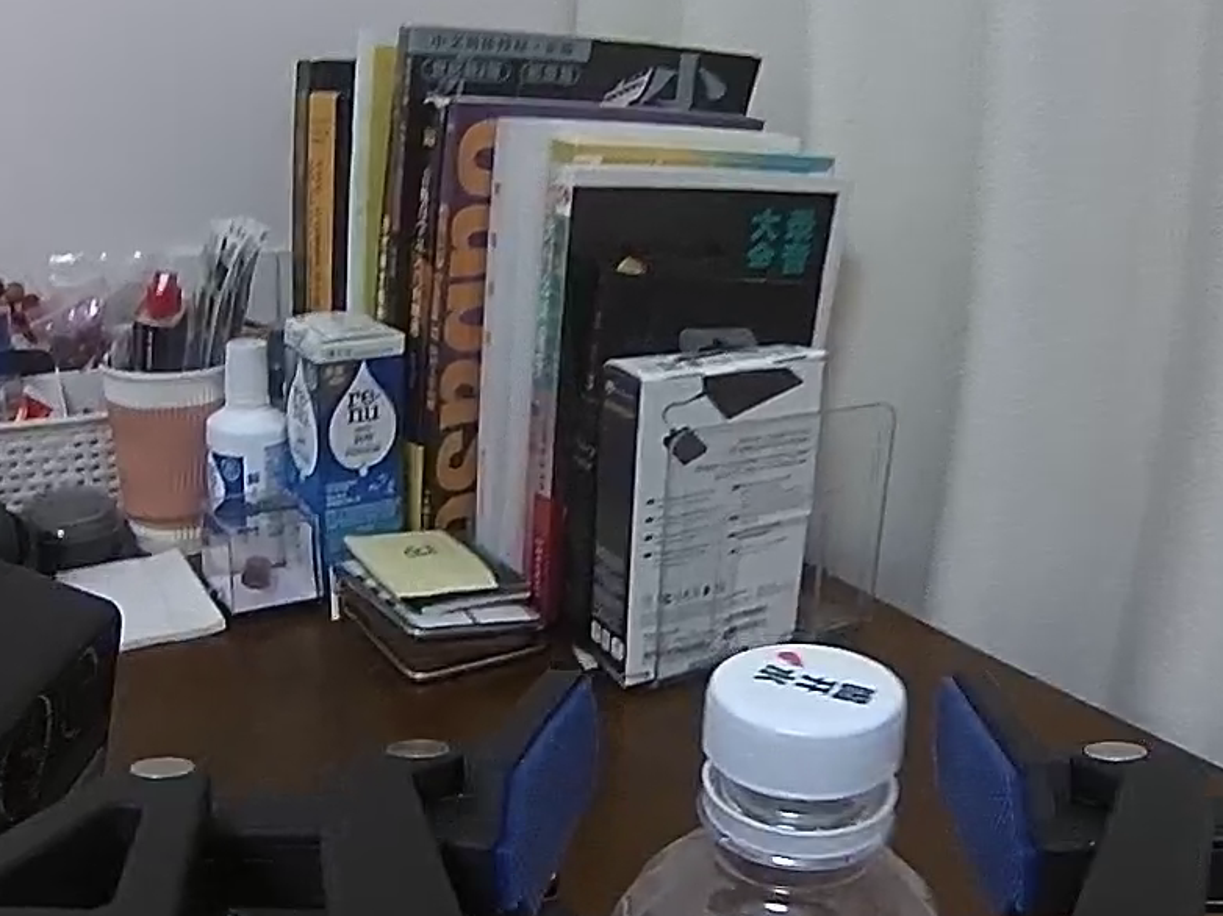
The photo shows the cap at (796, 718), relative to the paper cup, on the right.
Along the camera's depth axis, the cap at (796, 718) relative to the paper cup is closer.
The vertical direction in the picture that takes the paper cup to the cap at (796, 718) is down.
